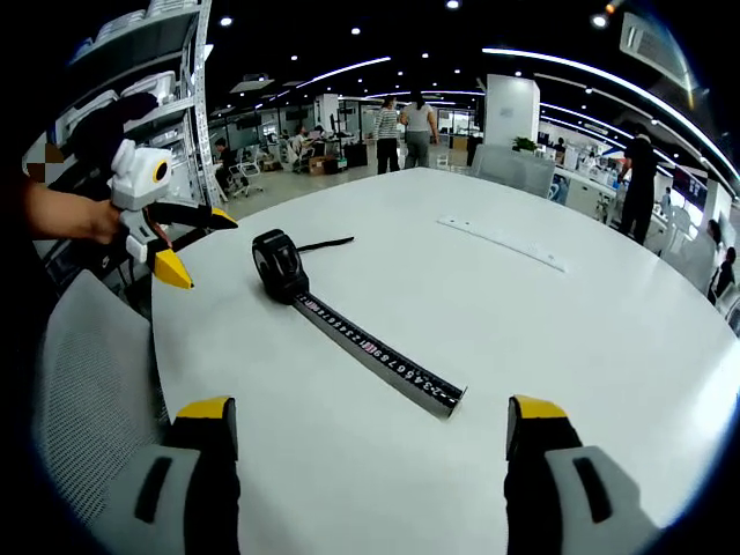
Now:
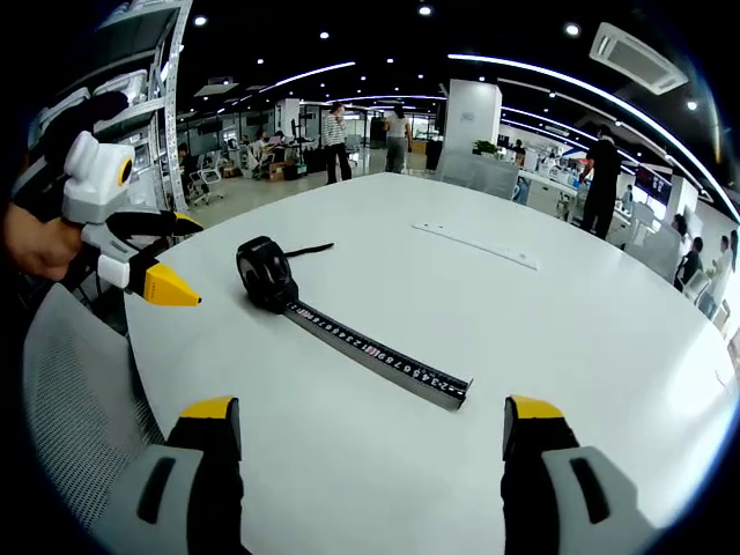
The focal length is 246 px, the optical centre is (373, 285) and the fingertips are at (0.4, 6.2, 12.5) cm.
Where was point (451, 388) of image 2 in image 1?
[443, 394]
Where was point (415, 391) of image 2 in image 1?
[406, 393]
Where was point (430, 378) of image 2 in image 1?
[423, 381]
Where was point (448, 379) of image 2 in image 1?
[441, 384]
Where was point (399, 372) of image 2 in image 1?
[392, 372]
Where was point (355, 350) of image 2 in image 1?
[353, 346]
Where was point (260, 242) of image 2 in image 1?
[273, 234]
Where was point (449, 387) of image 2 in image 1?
[441, 393]
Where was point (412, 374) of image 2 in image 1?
[405, 374]
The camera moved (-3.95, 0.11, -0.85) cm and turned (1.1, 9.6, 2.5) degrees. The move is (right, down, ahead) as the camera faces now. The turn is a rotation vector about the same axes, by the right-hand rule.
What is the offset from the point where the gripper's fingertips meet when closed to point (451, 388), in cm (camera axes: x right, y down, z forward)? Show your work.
Match in image 1: (443, 394)
Lens distortion: small
With the camera's turn undone = (443, 394) rotated by (-1.1, -9.6, -2.5) degrees = (405, 394)
Shift in x = 405 - 451 = -46 px
Pixels from centre = 405 - 373 = 32 px
Depth = (focal length * move right - pixels from centre * move ahead) / shift = (246 * (-3.95) - 32 * (-0.85)) / (-46) = (-971.7 - (-27.2)) / (-46) = -944.5 / (-46) = 20.5 cm
Right of the camera ~ 7.2 cm
Down from the camera ~ 9.6 cm
Offset = (right, down, depth) - fingertips = (7.2, 9.6, 20.5) - (0.4, 6.2, 12.5) = (6.8, 3.4, 8.0) cm
Would closing now pinch that exact spot? no
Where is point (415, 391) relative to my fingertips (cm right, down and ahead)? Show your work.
Match in image 1: (406, 393)
Lens distortion: small
With the camera's turn undone = (406, 393) rotated by (-1.1, -9.6, -2.5) degrees = (369, 397)
Shift in x = 369 - 415 = -46 px
Pixels from centre = 369 - 373 = -4 px
Depth = (focal length * move right - pixels from centre * move ahead) / shift = (246 * (-3.95) - (-4) * (-0.85)) / (-46) = (-971.7 - 3.4) / (-46) = -975.1 / (-46) = 21.2 cm
Right of the camera ~ 3.9 cm
Down from the camera ~ 9.9 cm
Offset = (right, down, depth) - fingertips = (3.9, 9.9, 21.2) - (0.4, 6.2, 12.5) = (3.5, 3.7, 8.7) cm
Would closing now pinch that exact spot? no
